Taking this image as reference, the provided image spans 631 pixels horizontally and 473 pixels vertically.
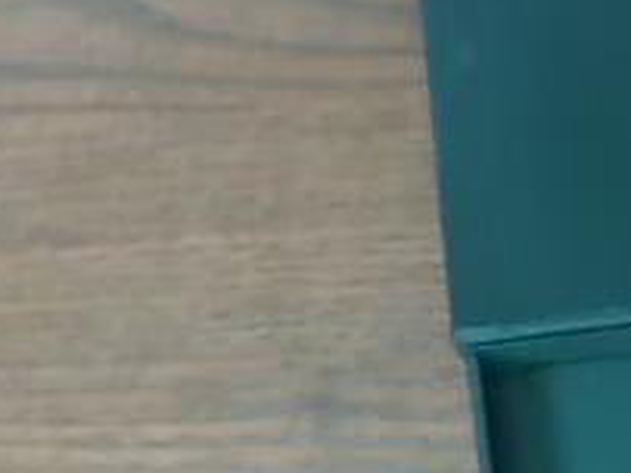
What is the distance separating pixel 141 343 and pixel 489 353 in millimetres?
149

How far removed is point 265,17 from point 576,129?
0.476 ft

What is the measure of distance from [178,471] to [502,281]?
0.507 feet

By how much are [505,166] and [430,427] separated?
104 millimetres

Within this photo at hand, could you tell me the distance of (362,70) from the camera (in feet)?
1.331

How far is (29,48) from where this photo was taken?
0.436 m

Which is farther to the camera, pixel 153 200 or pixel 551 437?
pixel 153 200

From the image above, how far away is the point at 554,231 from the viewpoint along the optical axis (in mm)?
311

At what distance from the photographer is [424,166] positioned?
393 millimetres

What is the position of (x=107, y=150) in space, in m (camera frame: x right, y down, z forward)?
(-0.080, -0.034, 0.420)

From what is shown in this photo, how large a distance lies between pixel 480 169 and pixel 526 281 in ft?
0.163

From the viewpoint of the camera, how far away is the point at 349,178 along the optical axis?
1.304 ft

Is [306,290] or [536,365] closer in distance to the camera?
[536,365]

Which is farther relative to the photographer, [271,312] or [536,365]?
[271,312]

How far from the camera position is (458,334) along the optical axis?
0.972ft

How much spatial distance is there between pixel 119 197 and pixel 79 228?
0.020 metres

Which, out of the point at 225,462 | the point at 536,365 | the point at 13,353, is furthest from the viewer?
the point at 13,353

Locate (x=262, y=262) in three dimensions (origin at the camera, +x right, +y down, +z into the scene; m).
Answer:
(-0.019, 0.010, 0.397)

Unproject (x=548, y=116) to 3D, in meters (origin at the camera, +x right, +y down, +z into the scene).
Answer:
(0.081, -0.041, 0.342)

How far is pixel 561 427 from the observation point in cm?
36.1

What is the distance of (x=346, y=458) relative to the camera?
0.376 meters

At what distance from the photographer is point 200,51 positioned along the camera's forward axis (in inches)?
16.58

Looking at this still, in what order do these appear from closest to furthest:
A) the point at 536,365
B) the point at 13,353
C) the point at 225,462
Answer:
the point at 536,365 → the point at 225,462 → the point at 13,353
